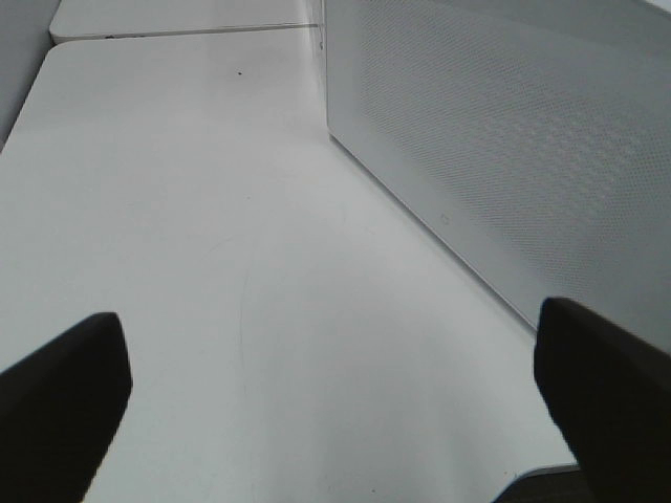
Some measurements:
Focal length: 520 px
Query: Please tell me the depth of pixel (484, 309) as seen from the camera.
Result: around 0.41 m
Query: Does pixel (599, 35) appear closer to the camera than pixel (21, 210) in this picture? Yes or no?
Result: yes
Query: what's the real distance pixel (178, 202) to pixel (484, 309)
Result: around 0.30 m
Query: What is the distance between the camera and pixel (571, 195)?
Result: around 0.31 m
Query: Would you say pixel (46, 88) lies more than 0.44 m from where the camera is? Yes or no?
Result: yes
